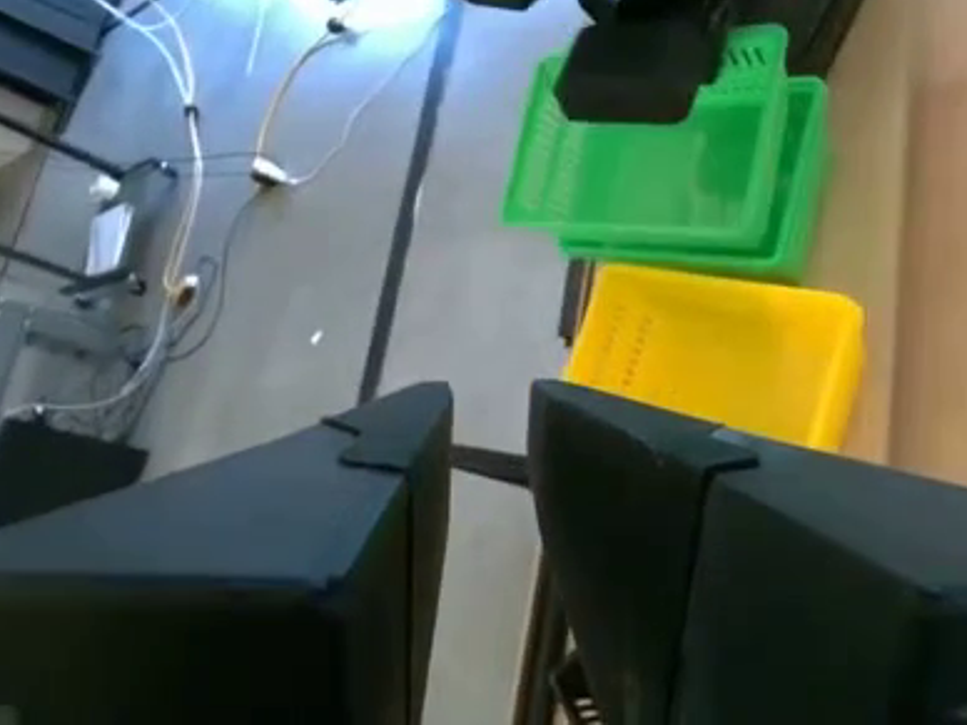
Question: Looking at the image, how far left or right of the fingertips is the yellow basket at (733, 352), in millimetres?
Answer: 189 millimetres to the right, approximately.

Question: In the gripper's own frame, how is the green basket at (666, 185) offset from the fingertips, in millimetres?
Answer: It's 150 millimetres to the right, 61 millimetres down and 412 millimetres forward in the gripper's frame.

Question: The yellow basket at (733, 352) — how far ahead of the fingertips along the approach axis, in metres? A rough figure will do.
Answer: Close to 0.36 metres.

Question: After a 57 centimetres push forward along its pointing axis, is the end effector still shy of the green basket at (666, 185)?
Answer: nope

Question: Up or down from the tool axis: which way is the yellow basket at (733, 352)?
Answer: You'd move down.

